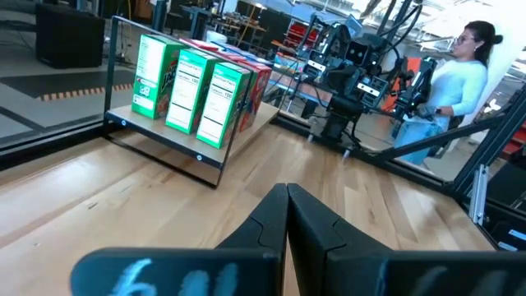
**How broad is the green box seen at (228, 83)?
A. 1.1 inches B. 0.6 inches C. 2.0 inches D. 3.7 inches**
C.

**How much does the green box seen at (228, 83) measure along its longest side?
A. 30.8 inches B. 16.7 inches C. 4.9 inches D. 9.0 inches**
C.

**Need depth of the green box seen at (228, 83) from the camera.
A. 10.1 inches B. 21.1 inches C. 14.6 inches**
C.

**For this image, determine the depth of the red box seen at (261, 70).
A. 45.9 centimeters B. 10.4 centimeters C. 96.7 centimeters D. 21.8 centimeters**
A.

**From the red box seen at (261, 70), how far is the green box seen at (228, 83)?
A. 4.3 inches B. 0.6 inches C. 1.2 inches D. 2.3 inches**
A.

